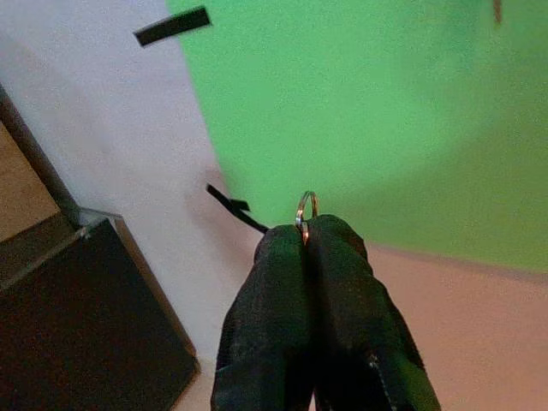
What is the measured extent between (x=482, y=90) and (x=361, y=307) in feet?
0.82

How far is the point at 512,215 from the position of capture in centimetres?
28.5

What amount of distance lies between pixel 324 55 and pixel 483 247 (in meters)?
0.22

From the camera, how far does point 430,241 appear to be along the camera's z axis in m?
0.34

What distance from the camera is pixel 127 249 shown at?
0.70 meters

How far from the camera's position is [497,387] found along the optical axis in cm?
40.9

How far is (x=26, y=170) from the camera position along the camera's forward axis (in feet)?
2.15

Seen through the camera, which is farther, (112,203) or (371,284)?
(112,203)

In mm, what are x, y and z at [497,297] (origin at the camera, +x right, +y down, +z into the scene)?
(219, 93, 337)

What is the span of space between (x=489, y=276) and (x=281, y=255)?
0.33 m

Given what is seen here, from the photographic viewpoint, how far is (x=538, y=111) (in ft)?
0.78

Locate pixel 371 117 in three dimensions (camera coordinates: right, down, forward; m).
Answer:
(0.085, -0.074, 0.300)

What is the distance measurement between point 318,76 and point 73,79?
0.39m

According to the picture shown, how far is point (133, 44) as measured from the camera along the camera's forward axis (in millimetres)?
399

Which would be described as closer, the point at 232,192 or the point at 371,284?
the point at 371,284

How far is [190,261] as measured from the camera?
25.34 inches
